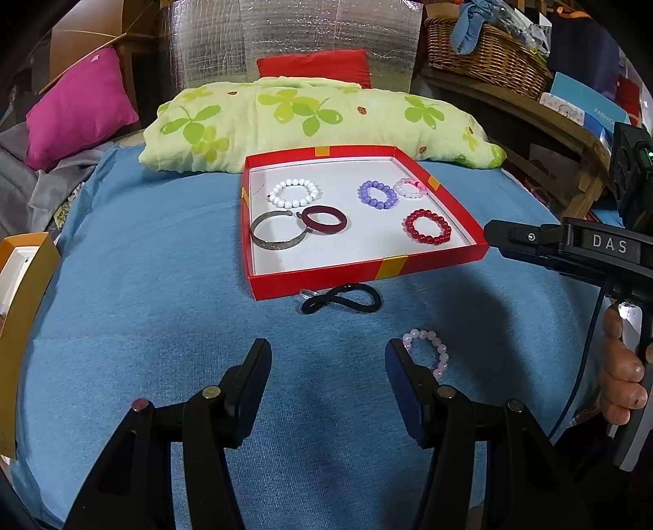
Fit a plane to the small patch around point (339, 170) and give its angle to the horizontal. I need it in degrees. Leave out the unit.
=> 1
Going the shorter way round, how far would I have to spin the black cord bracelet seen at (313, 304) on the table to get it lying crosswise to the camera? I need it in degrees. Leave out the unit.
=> 3
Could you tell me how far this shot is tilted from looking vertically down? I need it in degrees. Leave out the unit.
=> 43
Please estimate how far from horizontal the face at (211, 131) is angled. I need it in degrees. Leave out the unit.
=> 43
